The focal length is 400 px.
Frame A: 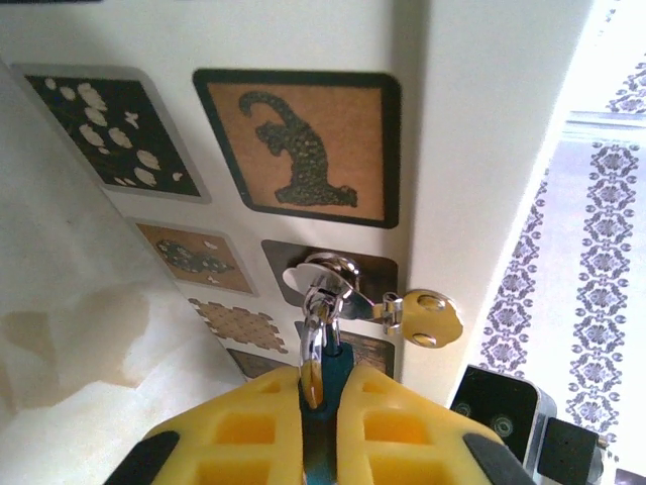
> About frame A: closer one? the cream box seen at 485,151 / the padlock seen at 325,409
The cream box.
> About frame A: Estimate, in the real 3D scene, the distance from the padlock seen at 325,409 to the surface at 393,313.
0.9 inches.
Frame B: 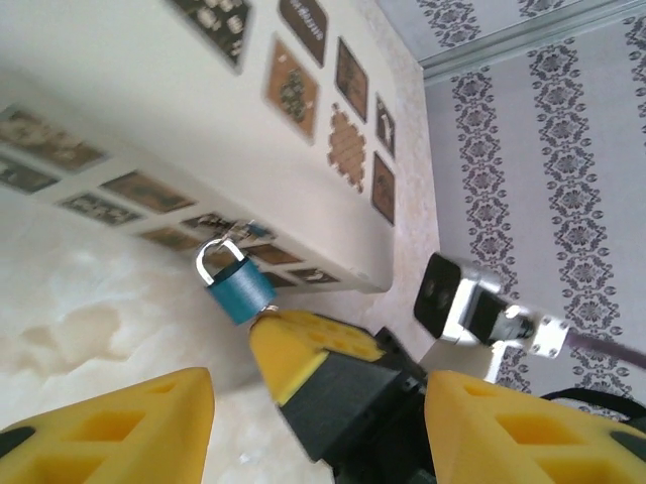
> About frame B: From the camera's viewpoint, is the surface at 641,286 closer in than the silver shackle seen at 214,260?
No.
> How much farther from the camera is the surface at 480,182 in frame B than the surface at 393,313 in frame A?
25.0 inches.
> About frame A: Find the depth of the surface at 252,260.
3.6 inches.
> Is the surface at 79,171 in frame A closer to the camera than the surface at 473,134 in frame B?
Yes.
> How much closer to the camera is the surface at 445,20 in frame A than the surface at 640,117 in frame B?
22.0 inches.
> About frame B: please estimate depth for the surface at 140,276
7.8 inches.
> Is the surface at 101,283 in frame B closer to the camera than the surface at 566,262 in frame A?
Yes.
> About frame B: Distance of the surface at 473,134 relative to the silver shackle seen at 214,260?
25.8 inches.
